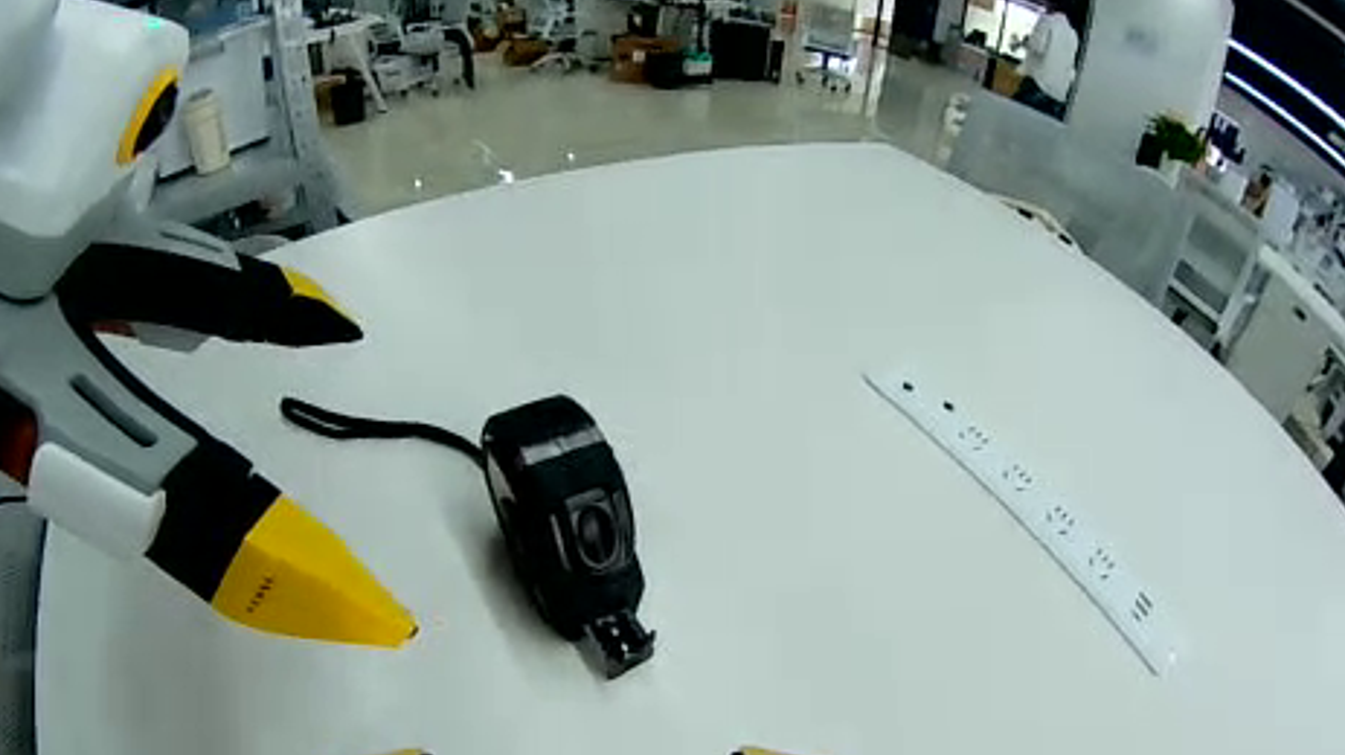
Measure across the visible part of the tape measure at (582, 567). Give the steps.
Physical size ≈ 11.9 cm
Opposite edges: (528, 405), (618, 672)
Apparent size = √((618 − 528)² + (672 − 405)²) = 282 px
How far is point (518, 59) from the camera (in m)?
4.202
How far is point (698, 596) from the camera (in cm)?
28.8
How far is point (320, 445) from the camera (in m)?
0.358
